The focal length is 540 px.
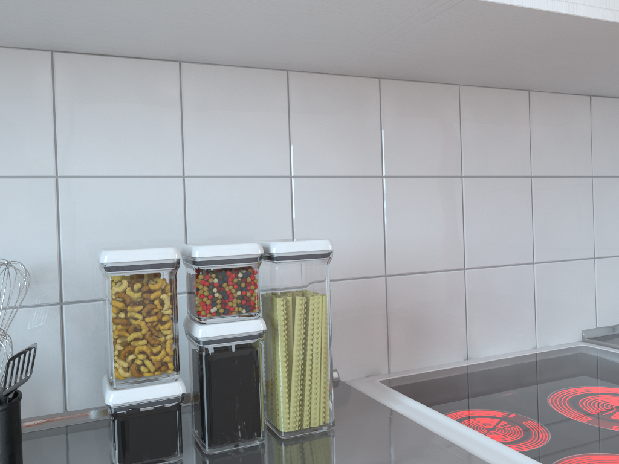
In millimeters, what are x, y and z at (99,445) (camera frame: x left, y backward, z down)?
(255, -705, 289)

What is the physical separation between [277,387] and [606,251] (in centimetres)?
93

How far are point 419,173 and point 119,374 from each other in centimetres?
67

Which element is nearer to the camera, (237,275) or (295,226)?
(237,275)

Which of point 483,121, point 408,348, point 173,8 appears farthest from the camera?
point 483,121

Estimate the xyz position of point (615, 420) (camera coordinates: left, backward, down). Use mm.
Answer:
(-441, -733, 266)

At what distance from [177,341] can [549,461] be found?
0.46m

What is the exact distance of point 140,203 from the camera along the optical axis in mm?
833

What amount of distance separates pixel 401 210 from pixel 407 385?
12.6 inches

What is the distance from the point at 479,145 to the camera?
109 centimetres

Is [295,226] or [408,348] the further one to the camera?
[408,348]

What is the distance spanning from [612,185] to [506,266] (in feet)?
1.20

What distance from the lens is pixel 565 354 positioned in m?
1.08

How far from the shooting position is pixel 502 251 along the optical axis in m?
1.12

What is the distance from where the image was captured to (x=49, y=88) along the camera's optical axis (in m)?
0.78

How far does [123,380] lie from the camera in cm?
62

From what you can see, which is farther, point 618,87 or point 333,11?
point 618,87

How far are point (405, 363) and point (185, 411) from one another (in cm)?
43

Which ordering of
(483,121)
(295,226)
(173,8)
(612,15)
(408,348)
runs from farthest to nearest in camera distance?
(483,121) → (408,348) → (295,226) → (612,15) → (173,8)

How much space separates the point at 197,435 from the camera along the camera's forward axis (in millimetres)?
691

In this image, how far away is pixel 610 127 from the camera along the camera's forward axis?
1.25 m

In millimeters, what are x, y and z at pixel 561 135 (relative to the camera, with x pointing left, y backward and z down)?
(-592, -1185, -200)

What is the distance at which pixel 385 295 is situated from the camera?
1010 mm
